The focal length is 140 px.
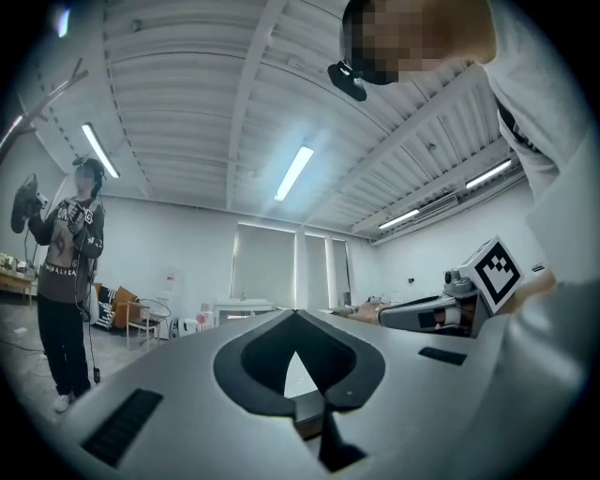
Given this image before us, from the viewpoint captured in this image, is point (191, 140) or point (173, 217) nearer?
point (191, 140)

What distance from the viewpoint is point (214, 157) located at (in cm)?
184.0

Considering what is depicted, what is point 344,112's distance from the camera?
1.313 metres

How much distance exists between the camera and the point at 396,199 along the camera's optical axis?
117.39 inches

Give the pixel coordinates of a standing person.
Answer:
[66, 301]

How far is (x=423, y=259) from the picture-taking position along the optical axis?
3420mm

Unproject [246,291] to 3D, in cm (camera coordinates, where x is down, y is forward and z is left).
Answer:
(113.4, 292.0, 114.4)

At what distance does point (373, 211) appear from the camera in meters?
3.561

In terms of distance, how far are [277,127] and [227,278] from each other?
9.453 feet

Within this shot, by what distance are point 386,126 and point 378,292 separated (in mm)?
5013

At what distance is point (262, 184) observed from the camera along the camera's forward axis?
8.340ft

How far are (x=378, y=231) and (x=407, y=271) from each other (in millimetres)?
1693

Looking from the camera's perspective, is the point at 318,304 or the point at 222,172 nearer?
the point at 222,172

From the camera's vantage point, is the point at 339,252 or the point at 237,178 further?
the point at 339,252

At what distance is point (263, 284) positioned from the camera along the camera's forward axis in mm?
3146

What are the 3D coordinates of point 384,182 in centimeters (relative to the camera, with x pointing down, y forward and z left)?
(-116.5, 246.7, -175.3)

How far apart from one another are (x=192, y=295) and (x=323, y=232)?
12.368ft

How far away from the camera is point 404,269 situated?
13.015 feet
